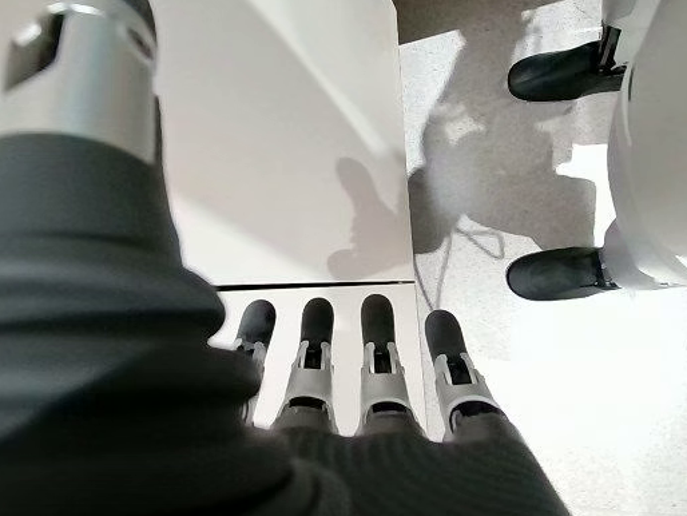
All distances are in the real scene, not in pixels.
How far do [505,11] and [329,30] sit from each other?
0.411 metres

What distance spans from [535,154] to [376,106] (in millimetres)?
280

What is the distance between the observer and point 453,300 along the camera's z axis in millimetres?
628

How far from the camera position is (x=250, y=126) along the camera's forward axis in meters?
0.241

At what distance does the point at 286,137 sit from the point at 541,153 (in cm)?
46.1

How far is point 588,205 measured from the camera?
56.8 centimetres

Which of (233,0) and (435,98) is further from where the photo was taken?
(435,98)

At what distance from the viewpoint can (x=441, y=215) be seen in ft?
2.104

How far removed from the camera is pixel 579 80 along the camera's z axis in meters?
0.543

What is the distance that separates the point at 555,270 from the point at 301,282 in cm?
39.9

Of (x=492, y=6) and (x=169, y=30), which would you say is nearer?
(x=169, y=30)

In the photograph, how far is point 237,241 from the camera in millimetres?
222

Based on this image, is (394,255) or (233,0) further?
(394,255)

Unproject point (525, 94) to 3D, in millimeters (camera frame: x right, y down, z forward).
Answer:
(263, -237, 583)

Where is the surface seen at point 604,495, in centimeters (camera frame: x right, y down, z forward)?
(35.1, 32.0, 54.3)

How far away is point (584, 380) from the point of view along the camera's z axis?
56.0cm

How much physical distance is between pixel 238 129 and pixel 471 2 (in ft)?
1.939

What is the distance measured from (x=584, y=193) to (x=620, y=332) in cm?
19.6

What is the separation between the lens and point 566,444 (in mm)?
564

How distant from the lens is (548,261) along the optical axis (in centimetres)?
54.9

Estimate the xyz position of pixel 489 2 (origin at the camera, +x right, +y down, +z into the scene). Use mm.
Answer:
(228, -401, 628)
